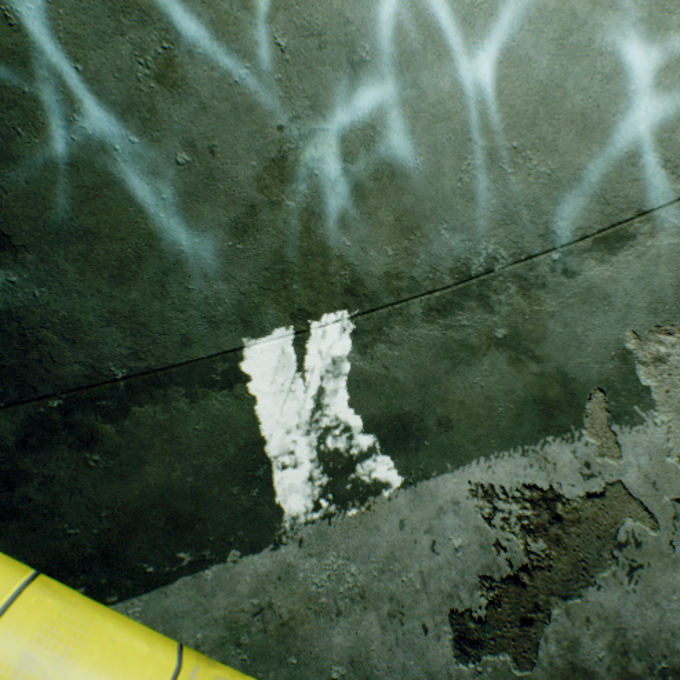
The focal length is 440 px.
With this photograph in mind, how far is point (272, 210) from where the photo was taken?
2236 mm

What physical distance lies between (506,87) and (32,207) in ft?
7.30

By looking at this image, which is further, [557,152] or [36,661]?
[557,152]

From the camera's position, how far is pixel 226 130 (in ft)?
6.79

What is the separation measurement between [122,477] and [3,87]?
172 centimetres

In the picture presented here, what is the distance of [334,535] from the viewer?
2.23m

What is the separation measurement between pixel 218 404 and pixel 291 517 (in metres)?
0.67

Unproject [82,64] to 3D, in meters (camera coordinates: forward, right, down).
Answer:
(1.86, -1.04, -1.13)

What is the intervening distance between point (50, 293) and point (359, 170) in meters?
1.56

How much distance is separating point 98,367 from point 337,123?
1.64 meters

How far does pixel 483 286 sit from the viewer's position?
2262 millimetres

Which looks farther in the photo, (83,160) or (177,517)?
(177,517)

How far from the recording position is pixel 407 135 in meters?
2.12

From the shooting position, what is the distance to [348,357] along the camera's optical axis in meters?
2.35

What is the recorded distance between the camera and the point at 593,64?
188 centimetres

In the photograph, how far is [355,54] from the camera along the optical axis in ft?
6.42

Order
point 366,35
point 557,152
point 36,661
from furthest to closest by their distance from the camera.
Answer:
point 557,152, point 366,35, point 36,661

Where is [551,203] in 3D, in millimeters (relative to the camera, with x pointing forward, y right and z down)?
(2134, 1079, -698)

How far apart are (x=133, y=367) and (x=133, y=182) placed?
2.88 ft

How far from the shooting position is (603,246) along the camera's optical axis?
2096mm

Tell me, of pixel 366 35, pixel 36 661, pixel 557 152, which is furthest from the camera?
pixel 557 152

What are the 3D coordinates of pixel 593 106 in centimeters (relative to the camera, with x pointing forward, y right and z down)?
(194, 120, -110)

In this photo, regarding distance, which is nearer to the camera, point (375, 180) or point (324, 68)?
point (324, 68)
